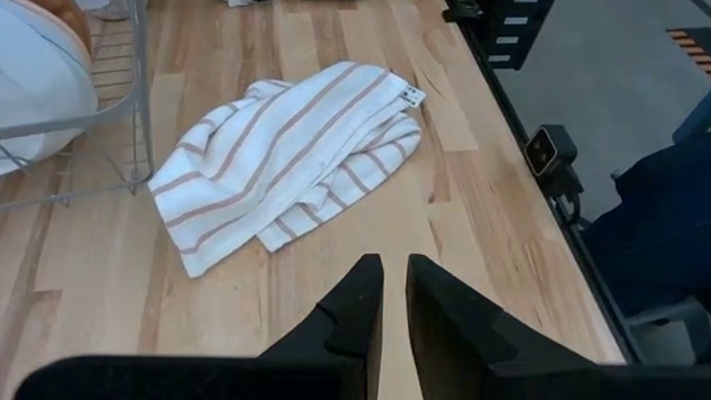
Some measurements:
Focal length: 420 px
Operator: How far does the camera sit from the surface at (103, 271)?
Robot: I'd say 15.2 inches.
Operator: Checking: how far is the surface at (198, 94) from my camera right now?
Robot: 21.0 inches.
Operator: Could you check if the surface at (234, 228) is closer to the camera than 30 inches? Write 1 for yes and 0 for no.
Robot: 1
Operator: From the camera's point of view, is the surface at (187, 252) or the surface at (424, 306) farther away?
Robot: I think the surface at (187, 252).
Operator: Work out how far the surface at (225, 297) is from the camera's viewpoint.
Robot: Depth: 15.0 inches.
